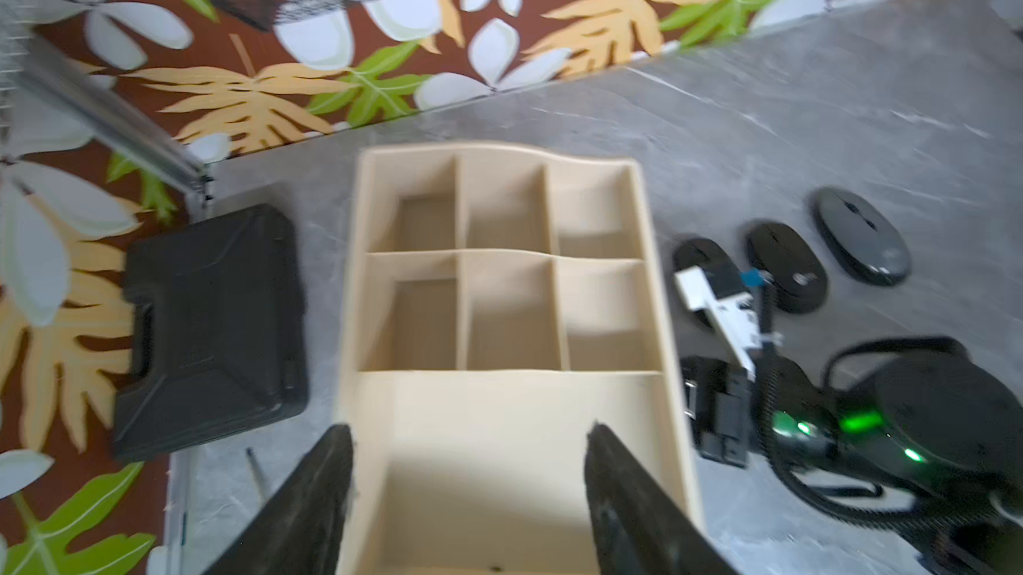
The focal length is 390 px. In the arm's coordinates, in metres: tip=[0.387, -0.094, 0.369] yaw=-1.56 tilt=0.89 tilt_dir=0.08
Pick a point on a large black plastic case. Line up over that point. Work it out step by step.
Large black plastic case: pixel (211, 285)
Going straight down, the gripper lands at: (487, 432)
Error right in the picture ≈ -0.313 m
Error up in the picture ≈ 0.135 m
Picture right, in the arm's axes = (cos(yaw), sin(yaw)) = (cos(-1.56), sin(-1.56)) = (0.011, -1.000)
Picture up, in the arm's axes = (-sin(yaw), cos(yaw)) = (1.000, 0.011)
Move = error right * picture right + error up * picture up = -0.313 * (0.011, -1.000) + 0.135 * (1.000, 0.011) = (0.132, 0.314) m
Goal = tip + move = (0.387, -0.094) + (0.132, 0.314) = (0.519, 0.220) m
Distance to move = sqrt(0.132^2 + 0.314^2) = 0.341 m
Lined up to begin with (within 0.02 m)? 0.341 >= 0.02, so no
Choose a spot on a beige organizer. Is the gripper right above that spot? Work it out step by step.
Beige organizer: pixel (532, 266)
Going straight down, the gripper lands at: (487, 432)
Error right in the picture ≈ 0.029 m
Error up in the picture ≈ 0.082 m
Picture right, in the arm's axes = (cos(yaw), sin(yaw)) = (cos(-1.56), sin(-1.56)) = (0.011, -1.000)
Picture up, in the arm's axes = (-sin(yaw), cos(yaw)) = (1.000, 0.011)
Move = error right * picture right + error up * picture up = 0.029 * (0.011, -1.000) + 0.082 * (1.000, 0.011) = (0.082, -0.028) m
Goal = tip + move = (0.387, -0.094) + (0.082, -0.028) = (0.469, -0.122) m
Distance to move = sqrt(0.082^2 + (-0.028)^2) = 0.087 m
Lined up (within 0.02 m)? 0.087 >= 0.02, so no
